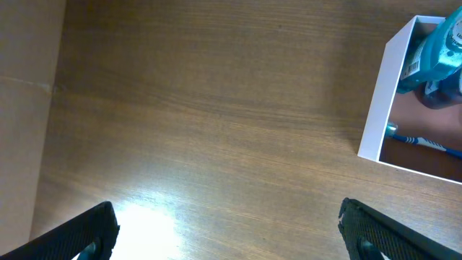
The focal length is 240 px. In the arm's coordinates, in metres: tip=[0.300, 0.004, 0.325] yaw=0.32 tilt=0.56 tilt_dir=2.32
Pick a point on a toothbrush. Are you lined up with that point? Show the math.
Toothbrush: at (417, 141)
Spot straight below the gripper: (279, 159)
Gap right in the image ≈ 0.212 m
Gap up in the image ≈ 0.034 m
Image right, in the arm's axes = (cos(yaw), sin(yaw)) = (cos(0.32), sin(0.32)) = (0.949, 0.315)
Image up, in the arm's axes = (-sin(yaw), cos(yaw)) = (-0.315, 0.949)
Move = gap right × image right + gap up × image up = 0.212 × (0.949, 0.315) + 0.034 × (-0.315, 0.949) = (0.190, 0.099) m
New position = tip + move = (0.300, 0.004) + (0.190, 0.099) = (0.490, 0.103) m
Distance to move = √(0.190² + 0.099²) = 0.214 m
Lined up (within 0.02 m)? 0.214 ≥ 0.02, so no
